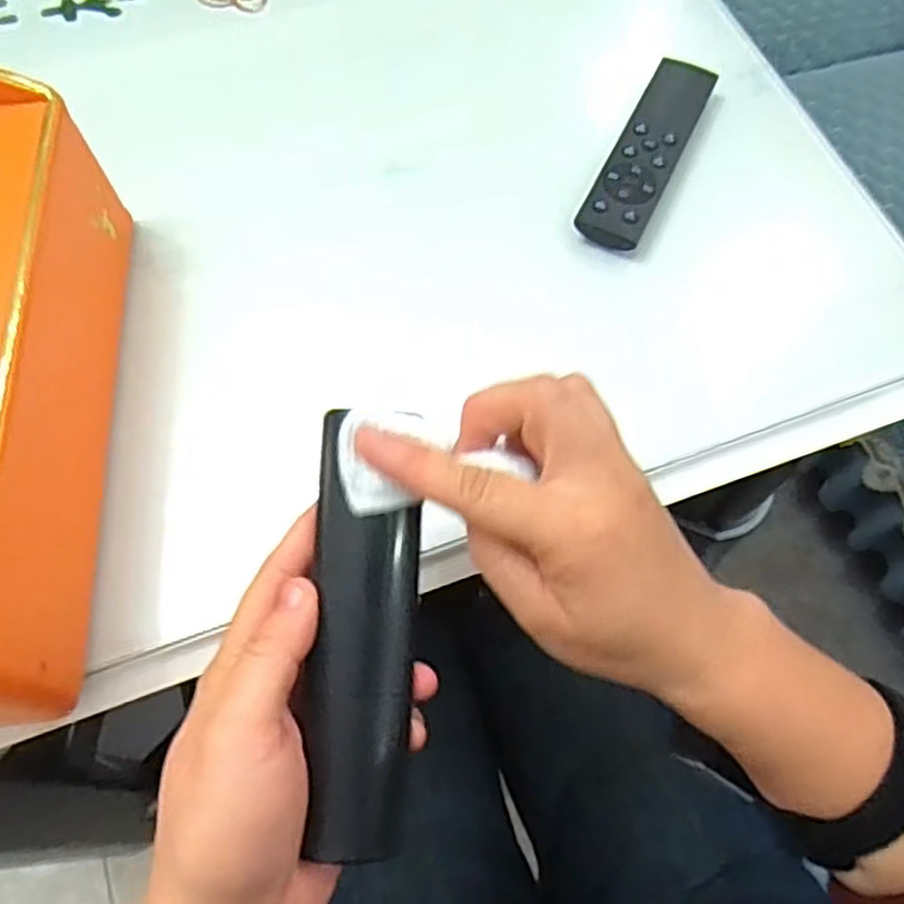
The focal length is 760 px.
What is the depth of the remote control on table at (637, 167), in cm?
44.9
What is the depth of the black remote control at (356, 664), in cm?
27.0
